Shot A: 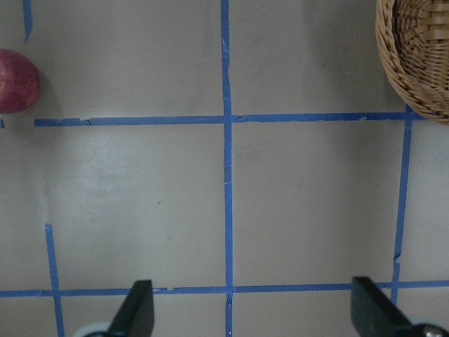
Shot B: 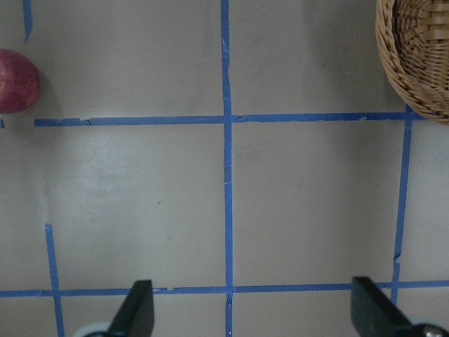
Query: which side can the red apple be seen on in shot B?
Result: left
